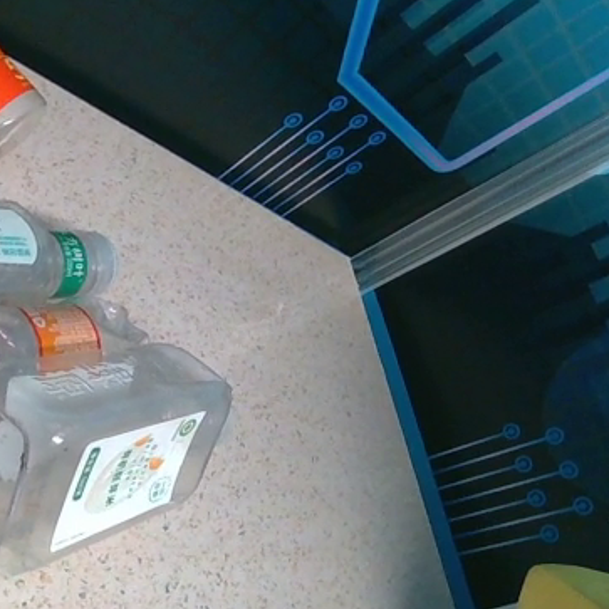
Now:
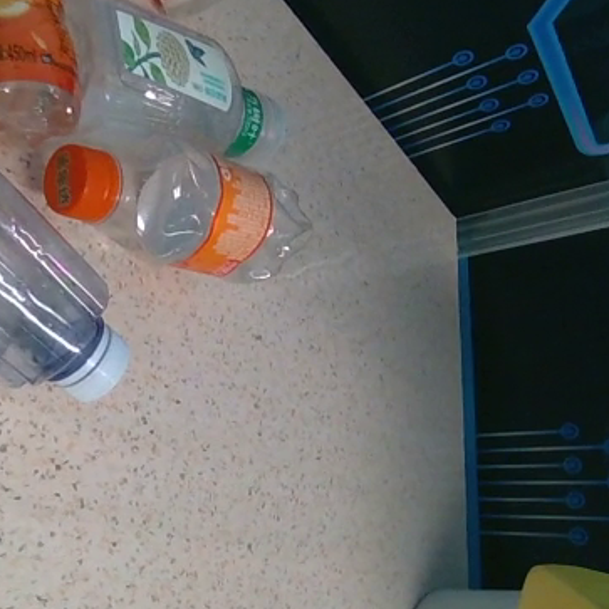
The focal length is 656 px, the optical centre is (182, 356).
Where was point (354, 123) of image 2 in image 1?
[212, 202]
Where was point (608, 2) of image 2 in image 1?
[398, 45]
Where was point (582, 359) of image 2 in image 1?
[503, 359]
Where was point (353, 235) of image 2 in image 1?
[234, 306]
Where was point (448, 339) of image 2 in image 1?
[369, 374]
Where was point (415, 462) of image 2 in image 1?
[359, 505]
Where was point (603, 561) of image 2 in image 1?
[579, 552]
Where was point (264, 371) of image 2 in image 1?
hidden
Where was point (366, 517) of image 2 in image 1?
[314, 577]
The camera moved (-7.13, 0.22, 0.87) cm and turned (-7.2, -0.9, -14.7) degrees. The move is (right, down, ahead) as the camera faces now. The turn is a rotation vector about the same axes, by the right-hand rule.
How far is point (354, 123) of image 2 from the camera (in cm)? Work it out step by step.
In image 1: (212, 202)
Lens distortion: small
Corrected for the turn = (212, 202) rotated by (7.2, 0.9, 14.7) degrees = (274, 127)
Shift in x = 274 − 354 = -80 px
Pixels from centre = 274 − 182 = 92 px
Depth = (focal length × move right − pixels from centre × move ahead) / shift = (656 × (-7.13) − 92 × 0.87) / (-80) = (-4677.28 − 80.04) / (-80) = -4757.32 / (-80) = 59.5 cm
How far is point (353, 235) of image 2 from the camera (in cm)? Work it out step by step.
In image 1: (234, 306)
Lens distortion: small
Corrected for the turn = (234, 306) rotated by (7.2, 0.9, 14.7) degrees = (267, 239)
Shift in x = 267 − 353 = -86 px
Pixels from centre = 267 − 182 = 85 px
Depth = (focal length × move right − pixels from centre × move ahead) / shift = (656 × (-7.13) − 85 × 0.87) / (-86) = (-4677.28 − 73.95) / (-86) = -4751.23 / (-86) = 55.2 cm
